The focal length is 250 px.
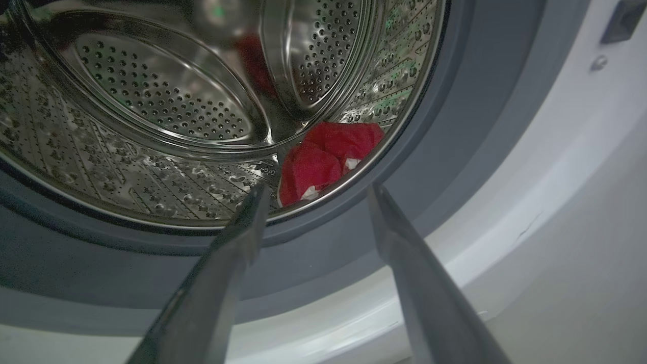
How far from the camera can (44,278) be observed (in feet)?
0.428

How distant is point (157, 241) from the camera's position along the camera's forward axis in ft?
0.676

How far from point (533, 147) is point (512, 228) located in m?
0.077

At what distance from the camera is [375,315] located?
0.805 ft

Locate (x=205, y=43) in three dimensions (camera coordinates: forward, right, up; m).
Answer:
(0.391, -0.189, 0.222)

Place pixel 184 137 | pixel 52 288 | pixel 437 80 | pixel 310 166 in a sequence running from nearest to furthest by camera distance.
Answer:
pixel 52 288 → pixel 437 80 → pixel 310 166 → pixel 184 137

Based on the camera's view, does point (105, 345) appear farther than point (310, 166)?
No

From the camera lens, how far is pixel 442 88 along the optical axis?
17.4 cm

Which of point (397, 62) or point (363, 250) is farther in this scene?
point (397, 62)

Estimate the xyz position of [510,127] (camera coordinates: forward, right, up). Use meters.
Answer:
(0.139, 0.106, 0.031)

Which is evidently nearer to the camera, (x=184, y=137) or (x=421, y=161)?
(x=421, y=161)

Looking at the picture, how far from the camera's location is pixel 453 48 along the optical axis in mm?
162

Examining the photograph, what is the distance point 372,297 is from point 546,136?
0.187 metres

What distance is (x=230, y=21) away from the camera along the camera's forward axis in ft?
1.256

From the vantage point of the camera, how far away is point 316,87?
506 mm

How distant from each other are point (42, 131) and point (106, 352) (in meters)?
0.307

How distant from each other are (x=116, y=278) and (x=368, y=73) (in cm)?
45.5

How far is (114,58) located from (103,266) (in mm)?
381

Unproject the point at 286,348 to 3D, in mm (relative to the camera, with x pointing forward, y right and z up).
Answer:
(237, -35, -158)

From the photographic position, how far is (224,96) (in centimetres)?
45.7

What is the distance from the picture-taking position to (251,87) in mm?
460

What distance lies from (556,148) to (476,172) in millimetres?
69

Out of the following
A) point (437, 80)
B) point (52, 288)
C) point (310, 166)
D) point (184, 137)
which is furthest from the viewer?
point (184, 137)
